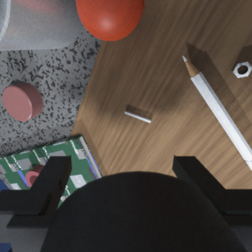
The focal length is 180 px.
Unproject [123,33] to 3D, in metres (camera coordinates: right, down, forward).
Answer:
(-0.002, -0.081, 0.155)

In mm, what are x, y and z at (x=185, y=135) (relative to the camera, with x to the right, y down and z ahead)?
(71, 11, 217)

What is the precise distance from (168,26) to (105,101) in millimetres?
107

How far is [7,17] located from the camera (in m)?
0.111

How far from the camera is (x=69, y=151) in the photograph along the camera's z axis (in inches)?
10.27

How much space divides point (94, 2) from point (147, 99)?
4.45 inches

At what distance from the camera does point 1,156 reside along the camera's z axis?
1.062 feet

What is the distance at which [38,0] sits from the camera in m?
0.126

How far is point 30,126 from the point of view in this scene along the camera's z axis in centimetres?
28.2

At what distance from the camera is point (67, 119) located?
25.5cm

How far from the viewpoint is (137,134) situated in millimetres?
234

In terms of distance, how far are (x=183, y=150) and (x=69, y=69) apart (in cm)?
17.7

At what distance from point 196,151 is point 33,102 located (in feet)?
0.736

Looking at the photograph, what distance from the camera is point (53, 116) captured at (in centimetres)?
26.0
